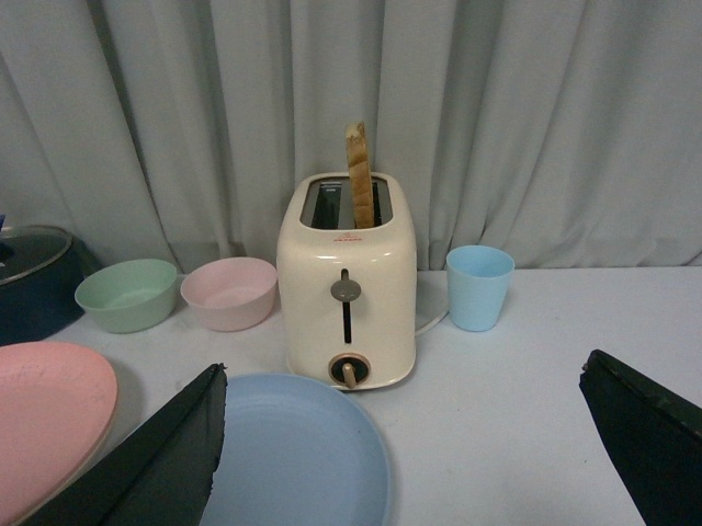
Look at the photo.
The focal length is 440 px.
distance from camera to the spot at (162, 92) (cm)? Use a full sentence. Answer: The spot at (162, 92) lies at roughly 48.7cm from the camera.
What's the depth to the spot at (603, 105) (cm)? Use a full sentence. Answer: The estimated depth of the spot at (603, 105) from the camera is 50.0cm.
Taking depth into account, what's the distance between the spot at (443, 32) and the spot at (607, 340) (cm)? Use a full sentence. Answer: The straight-line distance between the spot at (443, 32) and the spot at (607, 340) is 38.6cm.
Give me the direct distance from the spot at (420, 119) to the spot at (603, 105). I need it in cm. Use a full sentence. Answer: As the crow flies, the spot at (420, 119) to the spot at (603, 105) is 21.6cm.
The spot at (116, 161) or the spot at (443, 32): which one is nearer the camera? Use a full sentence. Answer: Of the spot at (116, 161) and the spot at (443, 32), the camera is closer to the spot at (443, 32).
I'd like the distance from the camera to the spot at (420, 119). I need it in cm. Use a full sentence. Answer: The z-distance from the camera to the spot at (420, 119) is 48.6cm.
